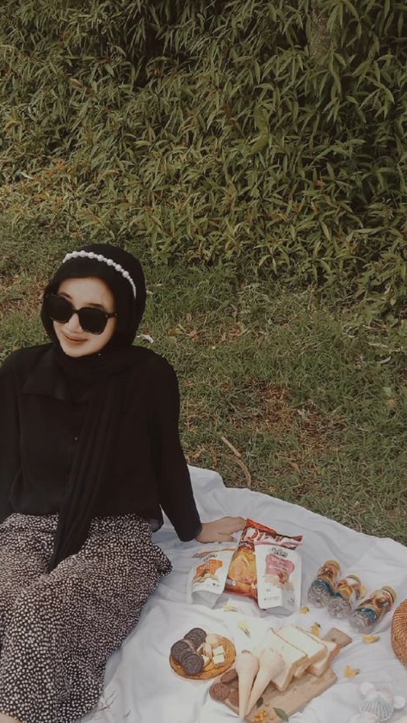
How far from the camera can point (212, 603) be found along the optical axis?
3.29 meters

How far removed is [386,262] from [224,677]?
3330 mm

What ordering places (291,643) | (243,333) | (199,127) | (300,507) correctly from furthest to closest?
1. (199,127)
2. (243,333)
3. (300,507)
4. (291,643)

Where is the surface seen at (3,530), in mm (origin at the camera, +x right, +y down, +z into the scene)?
(-782, 661, 3220)

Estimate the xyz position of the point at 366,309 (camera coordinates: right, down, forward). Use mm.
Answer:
(1027, -325, 5288)

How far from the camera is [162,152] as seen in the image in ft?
21.5

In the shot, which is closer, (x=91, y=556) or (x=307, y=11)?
(x=91, y=556)

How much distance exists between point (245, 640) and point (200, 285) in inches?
124

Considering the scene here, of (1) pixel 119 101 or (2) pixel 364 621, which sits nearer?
(2) pixel 364 621

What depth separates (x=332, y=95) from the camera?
551 cm

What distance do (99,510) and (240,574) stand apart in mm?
626

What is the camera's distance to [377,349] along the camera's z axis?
16.6ft

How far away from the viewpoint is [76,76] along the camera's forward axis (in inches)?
285

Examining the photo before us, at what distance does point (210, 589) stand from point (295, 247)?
302cm

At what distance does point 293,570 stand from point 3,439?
1.27m

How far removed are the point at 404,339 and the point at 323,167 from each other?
1.47 metres

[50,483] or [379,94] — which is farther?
[379,94]

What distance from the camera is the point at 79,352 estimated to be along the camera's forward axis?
3.08 meters

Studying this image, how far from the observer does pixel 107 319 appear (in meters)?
3.01

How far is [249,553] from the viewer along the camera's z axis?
336cm

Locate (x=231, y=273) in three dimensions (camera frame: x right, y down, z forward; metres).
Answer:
(0.20, -0.60, 5.85)

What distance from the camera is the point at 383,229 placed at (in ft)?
18.2

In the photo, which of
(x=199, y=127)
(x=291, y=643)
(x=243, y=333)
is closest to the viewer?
(x=291, y=643)
